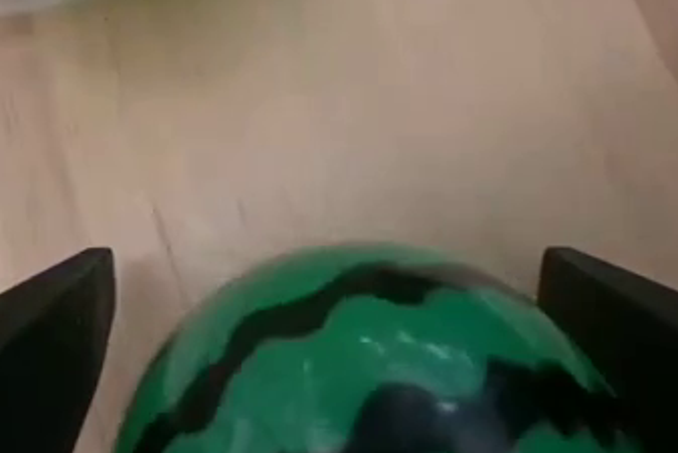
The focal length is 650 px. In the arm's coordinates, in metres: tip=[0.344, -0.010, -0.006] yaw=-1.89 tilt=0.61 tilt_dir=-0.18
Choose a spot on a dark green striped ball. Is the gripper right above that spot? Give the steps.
Dark green striped ball: at (383, 397)
Spot straight below the gripper: (340, 272)
Error right in the image: about 0.004 m
Error up in the image: about -0.015 m
Image right, in the arm's axes = (cos(yaw), sin(yaw)) = (cos(-1.89), sin(-1.89)) = (-0.314, -0.949)
Image up, in the arm's axes = (-sin(yaw), cos(yaw)) = (0.949, -0.314)
Move = error right * image right + error up * image up = 0.004 * (-0.314, -0.949) + (-0.015) * (0.949, -0.314) = (-0.015, 0.001) m
Target = tip + move = (0.344, -0.010) + (-0.015, 0.001) = (0.329, -0.009) m
Length of the move = sqrt((-0.015)^2 + 0.001^2) = 0.015 m
Lined up (within 0.02 m)? 0.015 < 0.02, so yes
